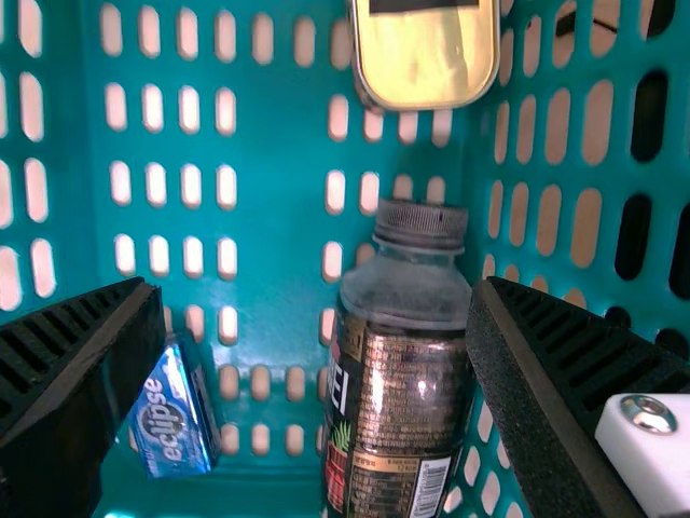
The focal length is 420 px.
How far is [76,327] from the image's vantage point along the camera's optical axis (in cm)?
9.0

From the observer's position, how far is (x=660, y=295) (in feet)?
0.378

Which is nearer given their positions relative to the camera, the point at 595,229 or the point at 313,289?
the point at 595,229

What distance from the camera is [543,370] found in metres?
0.079

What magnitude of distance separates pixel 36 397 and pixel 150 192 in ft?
0.534

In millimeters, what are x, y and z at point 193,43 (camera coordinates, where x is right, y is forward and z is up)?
(-73, 201, 101)

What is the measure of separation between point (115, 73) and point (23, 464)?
0.194 metres

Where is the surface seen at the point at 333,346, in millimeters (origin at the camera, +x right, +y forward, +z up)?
(-5, 191, -43)

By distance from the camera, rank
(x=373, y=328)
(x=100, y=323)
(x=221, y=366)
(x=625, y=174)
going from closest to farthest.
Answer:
(x=100, y=323), (x=625, y=174), (x=373, y=328), (x=221, y=366)

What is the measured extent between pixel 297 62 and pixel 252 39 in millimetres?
23

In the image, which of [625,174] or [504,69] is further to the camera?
[504,69]

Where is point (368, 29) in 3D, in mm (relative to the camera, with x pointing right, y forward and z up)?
(9, 160, 85)

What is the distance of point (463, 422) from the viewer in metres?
0.184

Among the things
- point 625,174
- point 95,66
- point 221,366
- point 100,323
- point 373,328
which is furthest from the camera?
point 221,366

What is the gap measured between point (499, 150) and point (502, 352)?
12.3 cm

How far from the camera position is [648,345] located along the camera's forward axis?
3.21 inches

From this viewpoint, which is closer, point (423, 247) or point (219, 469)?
point (423, 247)

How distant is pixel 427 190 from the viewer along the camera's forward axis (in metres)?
0.224

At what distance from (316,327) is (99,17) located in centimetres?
18.6

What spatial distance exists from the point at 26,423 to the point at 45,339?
0.026 m

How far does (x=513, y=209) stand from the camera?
0.584 feet

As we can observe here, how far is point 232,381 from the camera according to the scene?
0.787ft

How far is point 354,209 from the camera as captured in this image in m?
0.223
